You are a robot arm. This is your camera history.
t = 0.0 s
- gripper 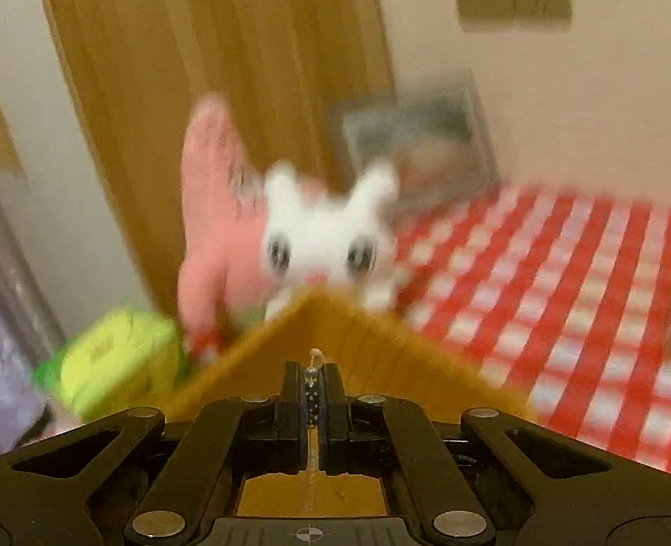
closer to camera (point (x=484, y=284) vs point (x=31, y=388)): Point (x=484, y=284).
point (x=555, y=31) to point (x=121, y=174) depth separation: 10.0cm.
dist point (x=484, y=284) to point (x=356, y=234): 21.1cm.
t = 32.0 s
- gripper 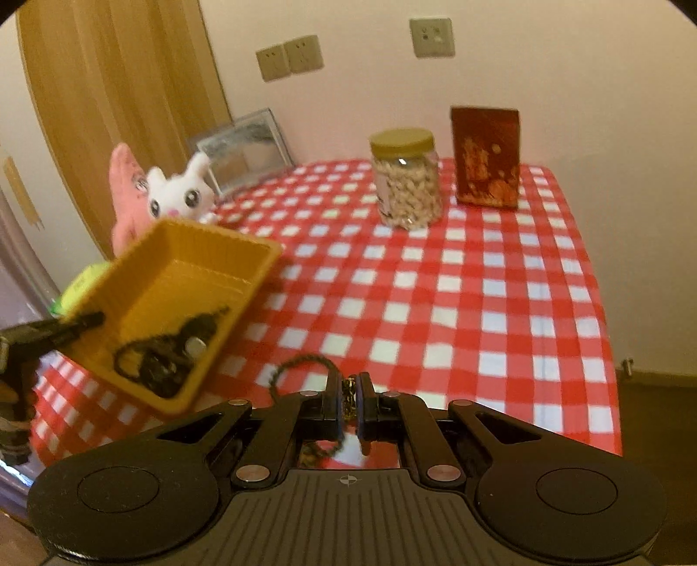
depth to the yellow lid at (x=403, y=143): 40.5cm.
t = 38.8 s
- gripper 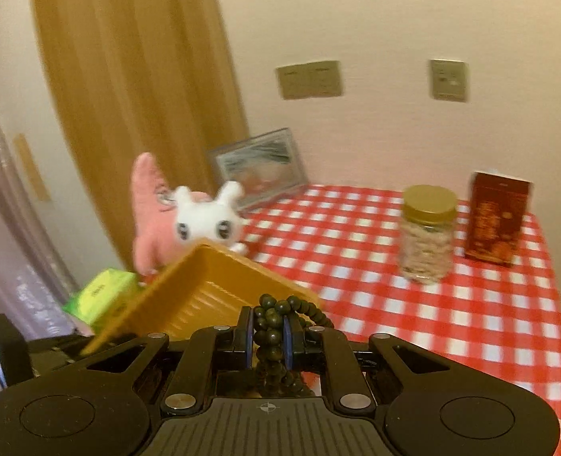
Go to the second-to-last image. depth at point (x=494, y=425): 7.6cm.
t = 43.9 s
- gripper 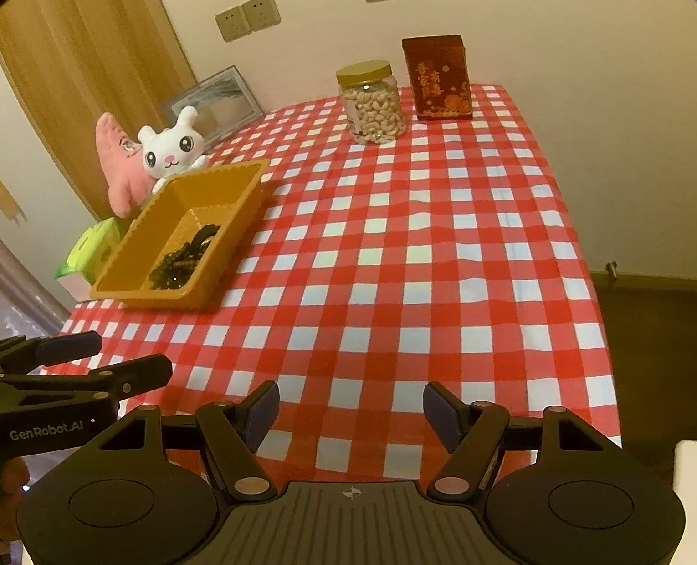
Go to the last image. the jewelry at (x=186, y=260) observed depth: 42.3cm.
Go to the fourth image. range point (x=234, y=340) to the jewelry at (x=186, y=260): 14.7cm.
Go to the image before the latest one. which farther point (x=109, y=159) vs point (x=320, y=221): Point (x=320, y=221).
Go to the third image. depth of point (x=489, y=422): 4.1cm.
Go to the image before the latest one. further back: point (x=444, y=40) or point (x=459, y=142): Point (x=459, y=142).
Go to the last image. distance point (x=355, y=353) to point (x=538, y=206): 29.6cm.
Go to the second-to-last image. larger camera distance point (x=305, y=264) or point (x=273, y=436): Point (x=305, y=264).
